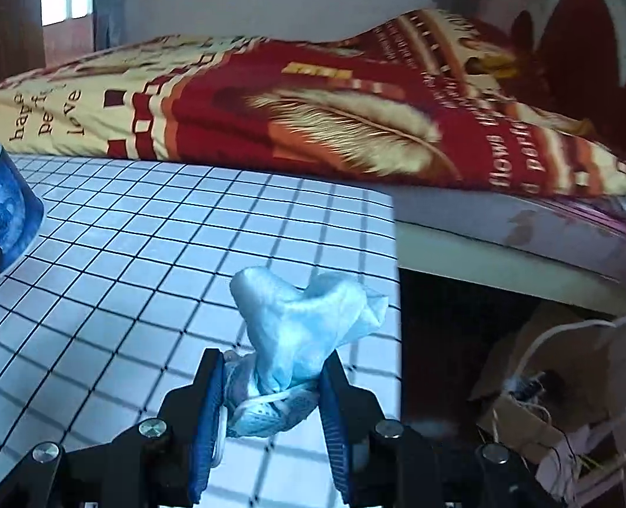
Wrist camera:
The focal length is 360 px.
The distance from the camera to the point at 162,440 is 3 in.
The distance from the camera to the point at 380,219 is 18 in.
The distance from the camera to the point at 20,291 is 11 in.
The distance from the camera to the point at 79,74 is 27 in.
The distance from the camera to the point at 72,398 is 8 in.
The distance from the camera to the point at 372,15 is 62 in.
